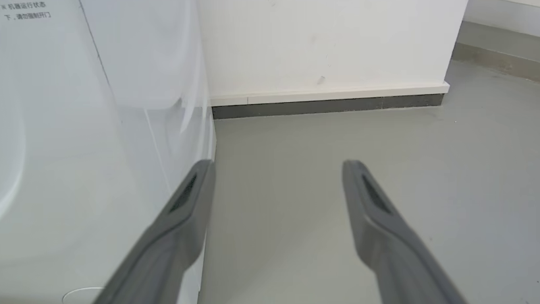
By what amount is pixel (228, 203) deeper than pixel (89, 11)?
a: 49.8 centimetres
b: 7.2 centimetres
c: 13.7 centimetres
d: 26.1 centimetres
a
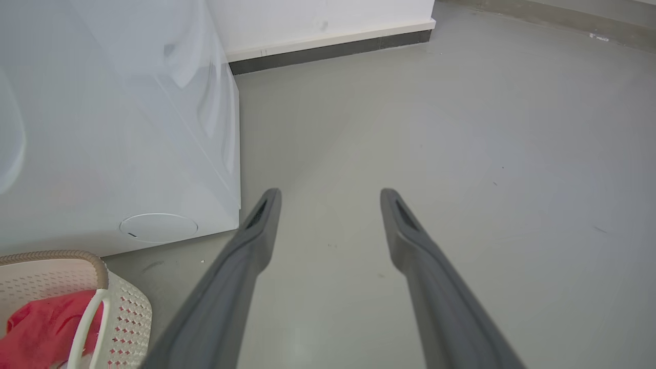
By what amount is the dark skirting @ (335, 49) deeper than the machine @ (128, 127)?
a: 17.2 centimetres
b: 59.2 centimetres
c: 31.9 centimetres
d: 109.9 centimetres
b
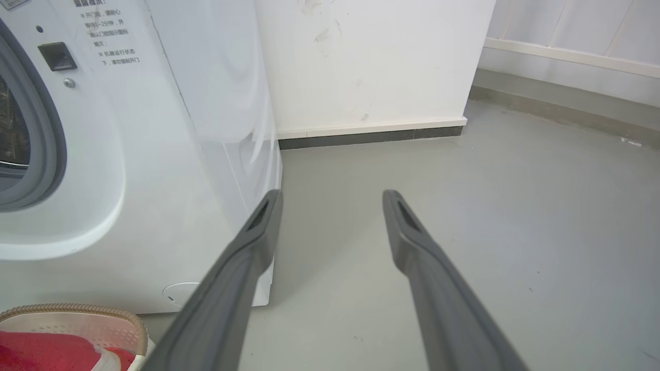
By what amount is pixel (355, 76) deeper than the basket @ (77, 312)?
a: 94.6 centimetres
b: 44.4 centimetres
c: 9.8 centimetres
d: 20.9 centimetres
b
